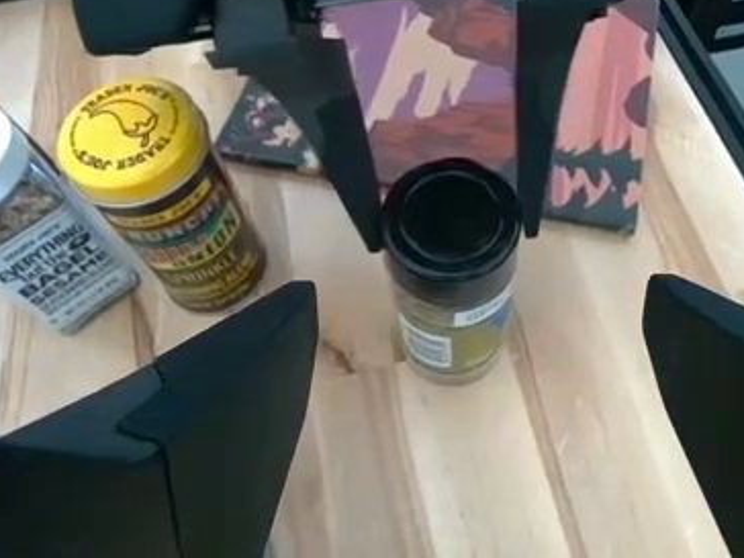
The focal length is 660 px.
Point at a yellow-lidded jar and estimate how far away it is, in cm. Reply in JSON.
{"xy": [137, 160], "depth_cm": 22.0}
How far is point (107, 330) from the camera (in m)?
0.301
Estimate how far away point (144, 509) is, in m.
0.055
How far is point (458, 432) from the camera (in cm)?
27.2
